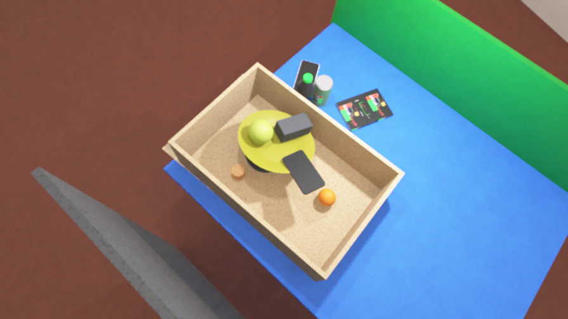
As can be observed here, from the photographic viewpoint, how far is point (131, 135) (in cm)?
215.3

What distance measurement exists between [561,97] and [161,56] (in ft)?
7.507

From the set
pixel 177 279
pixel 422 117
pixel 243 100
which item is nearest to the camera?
pixel 177 279

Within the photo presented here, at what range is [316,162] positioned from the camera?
1.186 m

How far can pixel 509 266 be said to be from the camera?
3.613 feet

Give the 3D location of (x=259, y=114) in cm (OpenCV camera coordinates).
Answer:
(-8.3, -15.1, 112.6)

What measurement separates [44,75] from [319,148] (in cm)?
212.8

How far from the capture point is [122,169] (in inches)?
81.24

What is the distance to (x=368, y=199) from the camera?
114.8cm

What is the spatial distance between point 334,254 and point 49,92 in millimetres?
2242

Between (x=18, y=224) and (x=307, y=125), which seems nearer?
(x=307, y=125)

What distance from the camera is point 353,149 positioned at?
109.2 cm

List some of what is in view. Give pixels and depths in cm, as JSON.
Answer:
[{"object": "can", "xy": [322, 90], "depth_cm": 117.0}, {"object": "block", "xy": [293, 127], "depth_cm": 107.0}, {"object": "cylinder", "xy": [238, 171], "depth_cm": 111.1}, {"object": "phone", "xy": [303, 172], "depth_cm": 100.9}]

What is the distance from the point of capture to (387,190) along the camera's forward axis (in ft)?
3.241

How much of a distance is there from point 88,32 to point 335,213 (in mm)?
2346

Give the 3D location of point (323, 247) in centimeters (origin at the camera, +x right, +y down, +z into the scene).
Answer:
(12.8, 28.4, 107.6)

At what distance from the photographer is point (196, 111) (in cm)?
225.6

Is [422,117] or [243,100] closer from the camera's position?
[243,100]
